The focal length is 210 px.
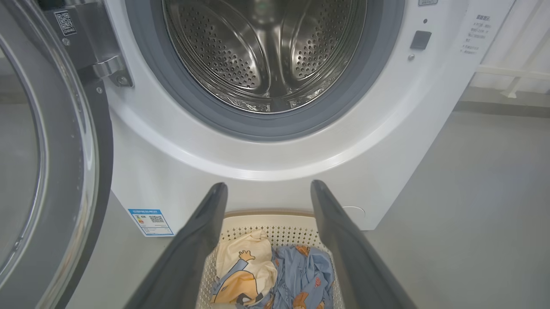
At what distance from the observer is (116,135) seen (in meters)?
0.31

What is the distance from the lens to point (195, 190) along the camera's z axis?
1.290ft

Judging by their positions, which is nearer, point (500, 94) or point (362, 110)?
point (362, 110)

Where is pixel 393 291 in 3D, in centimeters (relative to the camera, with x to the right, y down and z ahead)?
(3.2, 3.8, 5.6)

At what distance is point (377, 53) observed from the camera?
27.2cm

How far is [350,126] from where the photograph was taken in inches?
13.52

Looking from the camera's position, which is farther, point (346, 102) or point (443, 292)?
point (443, 292)

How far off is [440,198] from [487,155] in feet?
1.42

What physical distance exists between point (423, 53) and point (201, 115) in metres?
0.32

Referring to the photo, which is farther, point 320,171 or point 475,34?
point 320,171

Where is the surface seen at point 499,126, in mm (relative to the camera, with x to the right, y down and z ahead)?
(1185, -123, 1052)

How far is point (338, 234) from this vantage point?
7.6cm

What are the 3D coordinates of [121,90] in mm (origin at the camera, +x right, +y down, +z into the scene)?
(-201, -79, 275)

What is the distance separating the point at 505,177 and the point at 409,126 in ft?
2.55

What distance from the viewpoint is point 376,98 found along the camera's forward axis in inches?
12.43

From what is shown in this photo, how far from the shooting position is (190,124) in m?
0.32

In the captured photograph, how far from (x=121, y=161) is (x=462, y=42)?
0.51 meters

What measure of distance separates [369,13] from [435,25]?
0.273 ft

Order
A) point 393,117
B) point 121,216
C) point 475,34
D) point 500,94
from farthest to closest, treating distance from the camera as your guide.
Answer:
point 500,94 → point 121,216 → point 393,117 → point 475,34

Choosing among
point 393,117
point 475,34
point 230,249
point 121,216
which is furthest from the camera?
point 121,216

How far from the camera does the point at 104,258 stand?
46.4 centimetres

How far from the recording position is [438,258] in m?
0.50

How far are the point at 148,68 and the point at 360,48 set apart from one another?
0.916 ft
